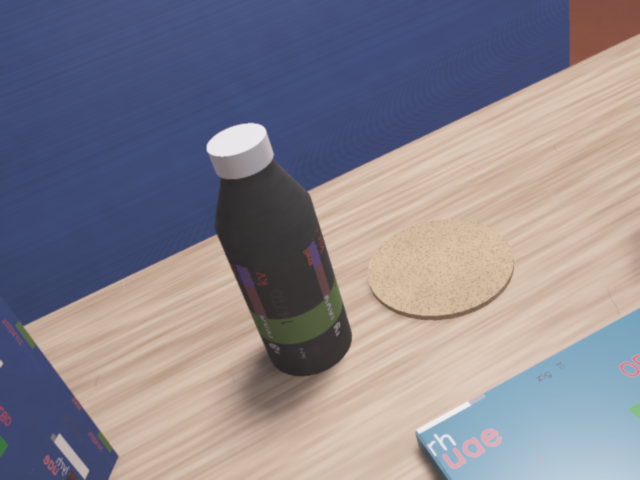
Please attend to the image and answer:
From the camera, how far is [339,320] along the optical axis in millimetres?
372

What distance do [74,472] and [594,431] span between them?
10.01 inches

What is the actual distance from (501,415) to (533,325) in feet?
0.243

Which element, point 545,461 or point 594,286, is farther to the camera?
point 594,286

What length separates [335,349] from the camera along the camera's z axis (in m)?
0.376

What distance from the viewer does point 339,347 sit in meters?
0.378

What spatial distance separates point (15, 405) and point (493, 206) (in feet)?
1.073

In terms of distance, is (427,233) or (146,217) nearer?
(427,233)

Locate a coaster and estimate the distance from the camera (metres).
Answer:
(441, 269), 0.417 metres

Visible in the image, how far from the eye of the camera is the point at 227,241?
326 mm

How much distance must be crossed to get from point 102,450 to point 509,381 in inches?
8.66

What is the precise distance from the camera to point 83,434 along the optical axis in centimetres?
33.7

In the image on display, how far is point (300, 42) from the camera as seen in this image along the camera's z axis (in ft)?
2.252

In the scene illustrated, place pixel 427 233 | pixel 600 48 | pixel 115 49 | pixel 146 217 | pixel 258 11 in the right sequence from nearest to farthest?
pixel 427 233 < pixel 115 49 < pixel 258 11 < pixel 146 217 < pixel 600 48

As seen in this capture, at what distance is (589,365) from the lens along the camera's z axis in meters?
0.323

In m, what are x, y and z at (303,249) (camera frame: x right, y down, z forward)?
(-0.008, 0.005, 0.331)

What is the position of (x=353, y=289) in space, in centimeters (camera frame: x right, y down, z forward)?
(2.2, 3.3, 42.8)

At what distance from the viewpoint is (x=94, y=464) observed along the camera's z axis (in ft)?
1.128
